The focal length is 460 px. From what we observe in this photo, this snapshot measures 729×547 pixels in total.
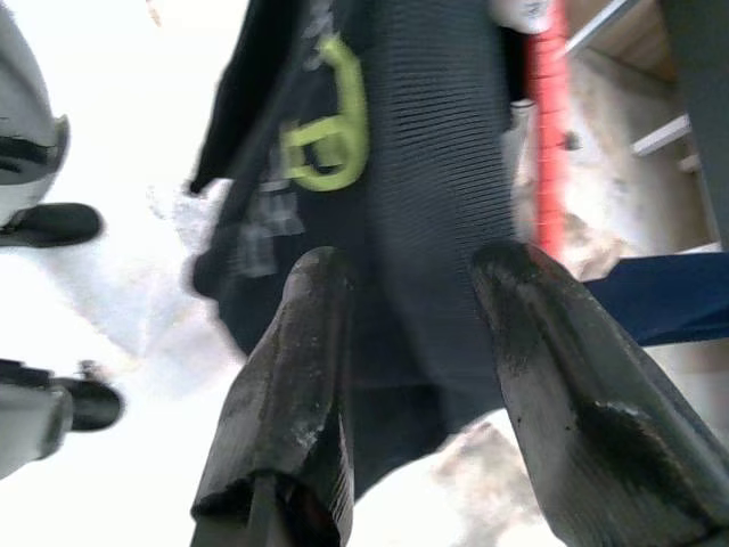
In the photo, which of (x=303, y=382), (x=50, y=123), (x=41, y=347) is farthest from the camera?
(x=41, y=347)

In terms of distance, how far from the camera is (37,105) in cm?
28.2

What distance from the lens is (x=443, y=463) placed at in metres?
0.844

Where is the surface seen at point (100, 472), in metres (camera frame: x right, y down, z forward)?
(-0.368, 0.287, 0.624)

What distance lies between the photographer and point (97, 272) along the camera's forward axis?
0.679 m

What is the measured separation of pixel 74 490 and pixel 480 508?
2.191 feet

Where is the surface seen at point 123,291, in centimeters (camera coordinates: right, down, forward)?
(-36.9, 4.0, 68.8)

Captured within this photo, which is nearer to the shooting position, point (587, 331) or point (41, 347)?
point (587, 331)

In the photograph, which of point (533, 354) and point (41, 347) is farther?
point (41, 347)

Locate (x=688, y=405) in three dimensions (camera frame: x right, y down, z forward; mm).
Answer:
(42, 19, 60)

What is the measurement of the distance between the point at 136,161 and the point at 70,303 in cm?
25.1

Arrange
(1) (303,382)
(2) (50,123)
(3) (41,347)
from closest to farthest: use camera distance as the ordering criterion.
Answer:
(1) (303,382)
(2) (50,123)
(3) (41,347)

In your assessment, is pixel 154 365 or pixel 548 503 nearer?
pixel 548 503

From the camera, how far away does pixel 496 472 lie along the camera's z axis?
882mm

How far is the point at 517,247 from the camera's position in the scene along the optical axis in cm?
8.9

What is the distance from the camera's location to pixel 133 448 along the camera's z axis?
0.644 m

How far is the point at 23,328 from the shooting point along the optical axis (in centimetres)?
62.4

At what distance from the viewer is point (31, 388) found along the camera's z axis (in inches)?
15.48

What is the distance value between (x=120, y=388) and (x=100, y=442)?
76mm

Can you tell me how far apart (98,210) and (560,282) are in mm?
777

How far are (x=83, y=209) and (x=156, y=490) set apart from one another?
16.87 inches

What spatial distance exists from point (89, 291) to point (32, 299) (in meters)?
0.070

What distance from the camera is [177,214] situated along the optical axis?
2.468ft
